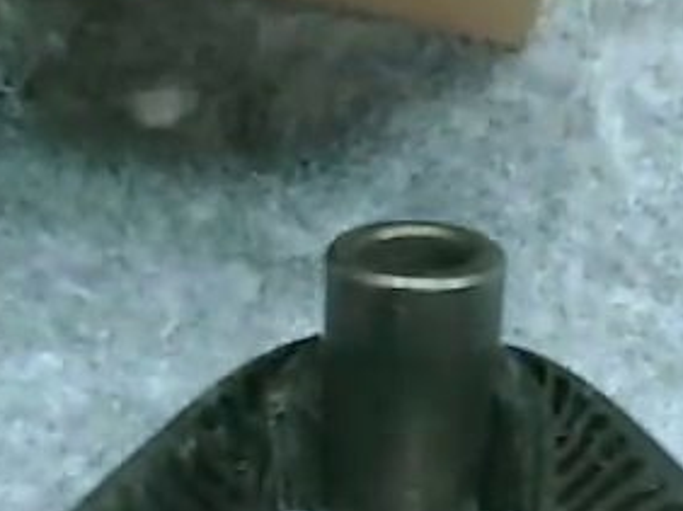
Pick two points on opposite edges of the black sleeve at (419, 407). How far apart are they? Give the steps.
Real span ≈ 1.8 cm
Edges: (317, 402), (494, 412)
Apparent span = √((494 - 317)² + (412 - 402)²) = 177 px
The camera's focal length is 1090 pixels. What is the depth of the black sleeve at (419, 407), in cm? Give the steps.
Depth = focal length × real span / apparent span = 1090 × 1.8 / 177 = 11.1 cm
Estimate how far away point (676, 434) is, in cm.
14.4
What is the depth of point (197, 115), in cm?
14.9
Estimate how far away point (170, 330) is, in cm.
14.6
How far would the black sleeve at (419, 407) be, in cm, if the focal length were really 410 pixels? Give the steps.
Depth = focal length × real span / apparent span = 410 × 1.8 / 177 = 4.2 cm
